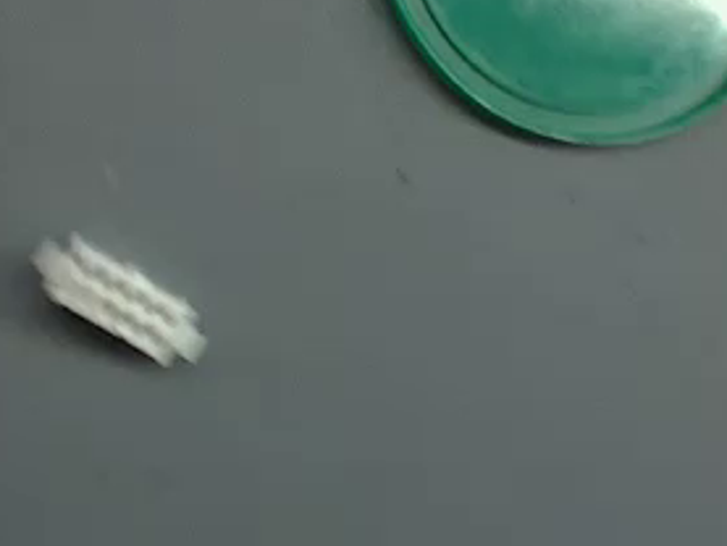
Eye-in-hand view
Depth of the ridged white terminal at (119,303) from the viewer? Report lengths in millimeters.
Roughly 276 mm
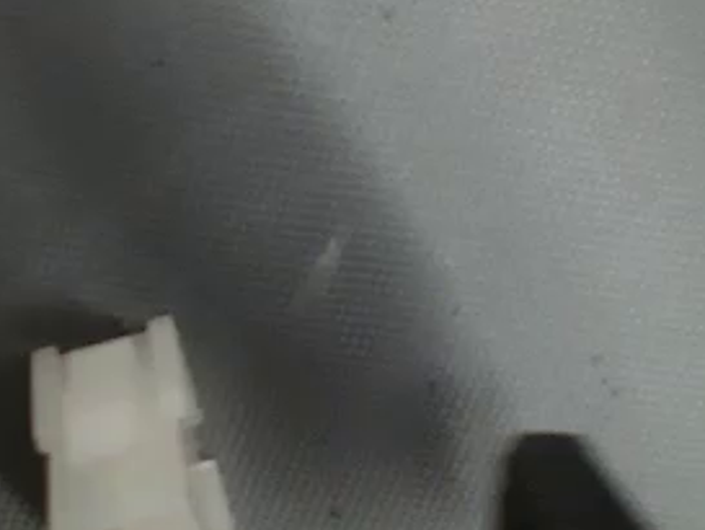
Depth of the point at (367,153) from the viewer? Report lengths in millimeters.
Roughly 125 mm
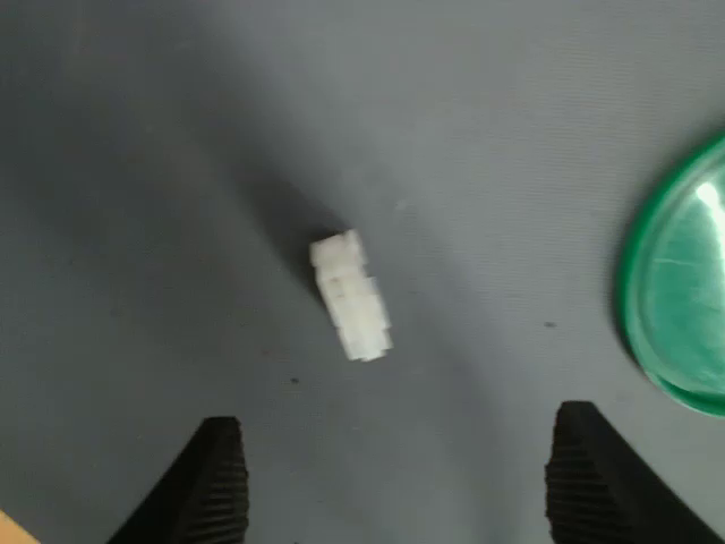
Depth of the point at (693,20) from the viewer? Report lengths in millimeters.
Roughly 168 mm
